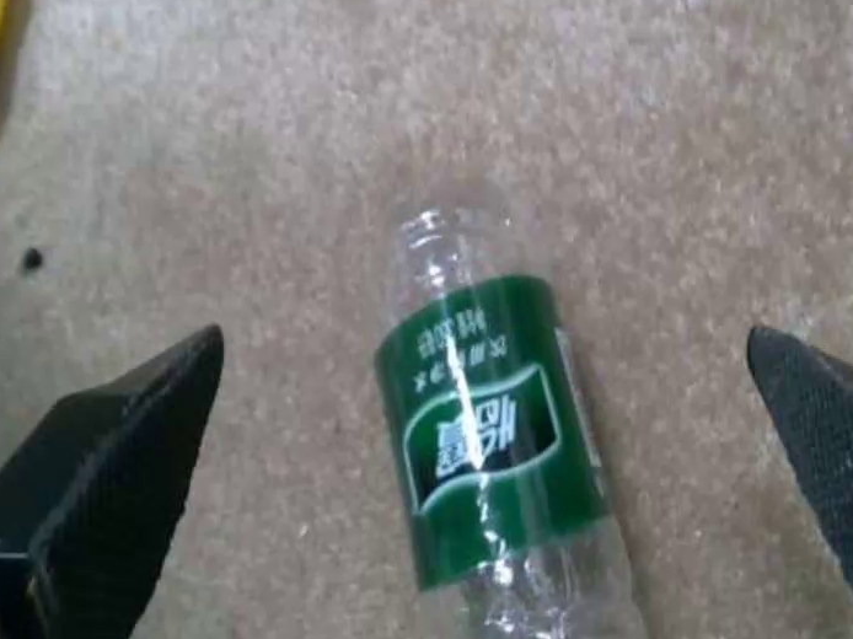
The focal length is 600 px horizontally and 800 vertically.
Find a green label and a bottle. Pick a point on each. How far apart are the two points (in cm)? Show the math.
Green label: at (498, 463), depth ≈ 16.4 cm
Bottle: at (538, 638), depth ≈ 15.8 cm
Difference across the image ≈ 3.5 cm
Depth difference = 16.4 - 15.8 = 0.6 cm
Total distance = √(difference across the image² + depth difference²) = √(3.5² + 0.6²) = 3.6 cm
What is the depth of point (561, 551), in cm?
16.1
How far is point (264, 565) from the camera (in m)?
0.23
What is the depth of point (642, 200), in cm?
22.9
